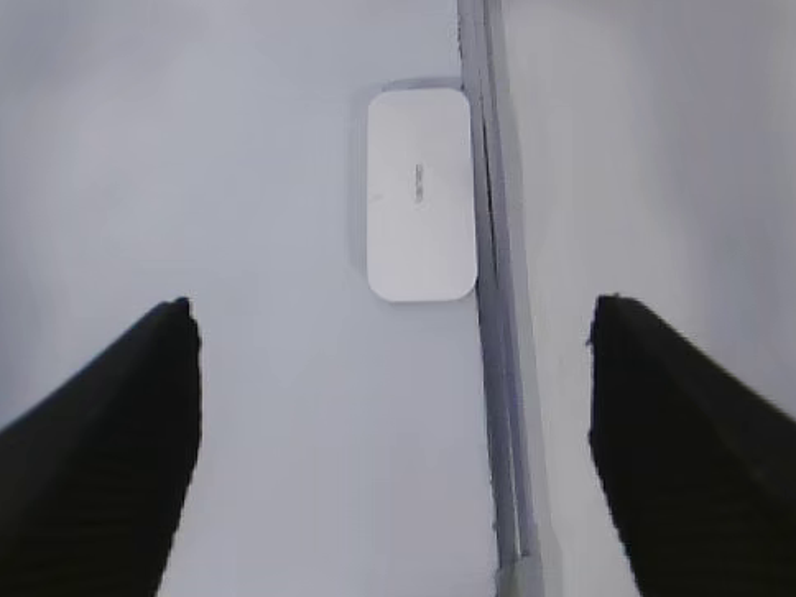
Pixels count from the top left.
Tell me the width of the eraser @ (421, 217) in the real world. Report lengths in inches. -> around 2.5 inches
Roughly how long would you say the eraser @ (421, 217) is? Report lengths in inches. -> around 5.3 inches
